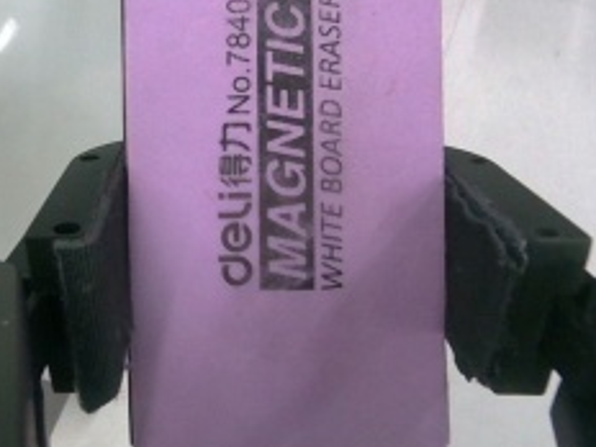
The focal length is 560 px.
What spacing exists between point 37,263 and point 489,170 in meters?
0.08

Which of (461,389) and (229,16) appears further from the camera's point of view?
(461,389)

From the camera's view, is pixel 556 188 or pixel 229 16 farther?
pixel 556 188

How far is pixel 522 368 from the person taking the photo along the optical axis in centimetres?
8.9

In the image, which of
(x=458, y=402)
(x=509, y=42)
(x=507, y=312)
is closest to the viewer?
(x=507, y=312)

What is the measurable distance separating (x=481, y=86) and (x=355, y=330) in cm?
17.6

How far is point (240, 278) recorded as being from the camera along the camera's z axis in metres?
0.10

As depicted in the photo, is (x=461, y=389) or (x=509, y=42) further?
(x=509, y=42)

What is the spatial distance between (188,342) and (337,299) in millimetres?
28

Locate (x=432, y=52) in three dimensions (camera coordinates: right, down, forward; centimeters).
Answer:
(2.3, -3.0, 10.2)

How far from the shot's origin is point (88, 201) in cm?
8.5

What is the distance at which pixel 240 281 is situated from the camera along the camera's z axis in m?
0.10

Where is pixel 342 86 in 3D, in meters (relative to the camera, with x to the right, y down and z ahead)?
(0.008, -0.024, 0.100)

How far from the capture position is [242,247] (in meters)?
0.10

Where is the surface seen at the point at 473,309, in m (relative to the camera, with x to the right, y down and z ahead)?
(0.028, 0.014, 0.093)

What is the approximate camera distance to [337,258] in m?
0.10

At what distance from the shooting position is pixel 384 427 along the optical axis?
0.10m

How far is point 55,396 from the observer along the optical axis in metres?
0.18

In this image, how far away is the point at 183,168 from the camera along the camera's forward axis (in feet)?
0.32

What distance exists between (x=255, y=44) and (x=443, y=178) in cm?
4.1

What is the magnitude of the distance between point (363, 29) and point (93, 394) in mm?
76

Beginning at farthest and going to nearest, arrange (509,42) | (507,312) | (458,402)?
1. (509,42)
2. (458,402)
3. (507,312)

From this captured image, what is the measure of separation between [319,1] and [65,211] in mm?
57
